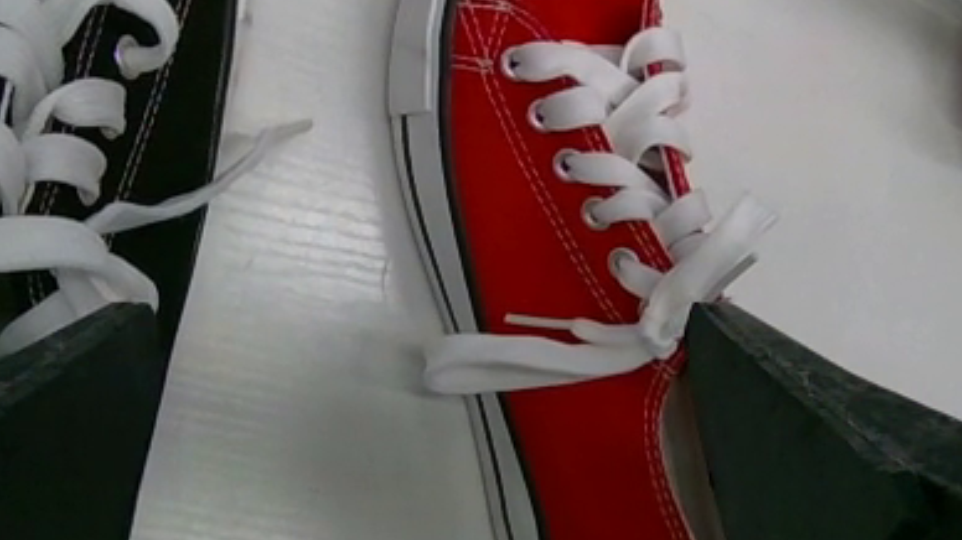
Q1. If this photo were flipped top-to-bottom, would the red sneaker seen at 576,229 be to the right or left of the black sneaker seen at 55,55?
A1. right

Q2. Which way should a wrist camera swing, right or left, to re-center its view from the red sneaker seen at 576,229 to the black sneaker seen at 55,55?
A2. left

